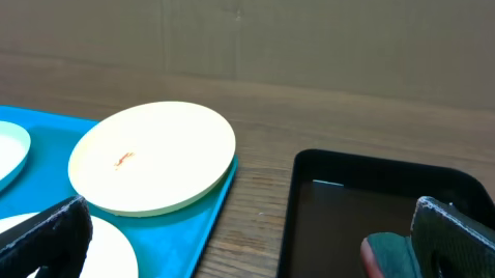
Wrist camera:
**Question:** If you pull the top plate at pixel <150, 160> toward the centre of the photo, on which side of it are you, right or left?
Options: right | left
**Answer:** right

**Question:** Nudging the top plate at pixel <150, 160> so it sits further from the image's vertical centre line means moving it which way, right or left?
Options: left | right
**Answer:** left

